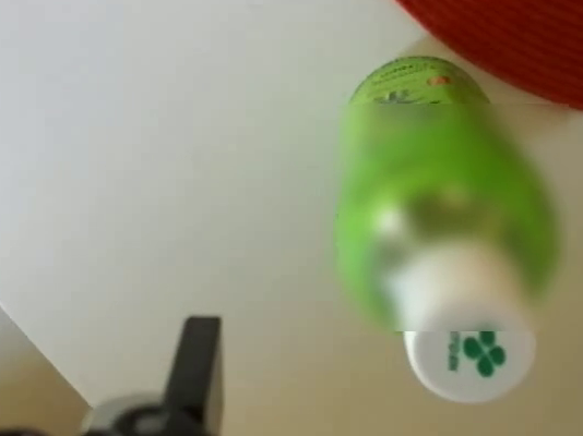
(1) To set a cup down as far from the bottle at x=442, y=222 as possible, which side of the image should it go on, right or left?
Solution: Left
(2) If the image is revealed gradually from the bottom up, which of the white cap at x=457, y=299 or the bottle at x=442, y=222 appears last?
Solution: The bottle
